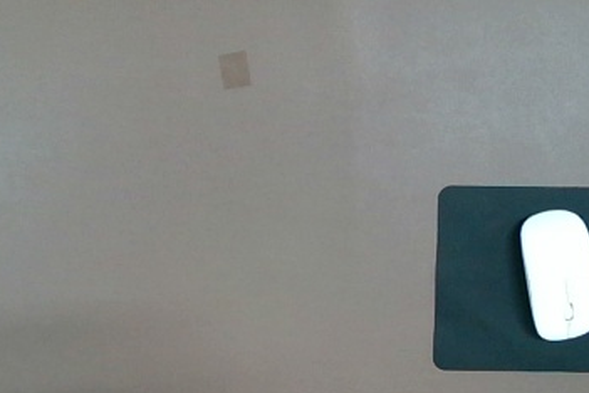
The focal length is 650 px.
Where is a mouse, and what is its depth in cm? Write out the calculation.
Pixel: (556, 241)
Edges: (551, 209), (571, 337)
Size in the image = sqrt((571 - 551)^2 + (337 - 209)^2) = 130 px
Physical size ≈ 11.0 cm
Depth = focal length * physical size / size in the image = 650 * 11.0 / 130 = 55.0 cm
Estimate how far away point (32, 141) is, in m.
0.570
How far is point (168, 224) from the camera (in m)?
0.574
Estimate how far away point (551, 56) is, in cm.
55.1
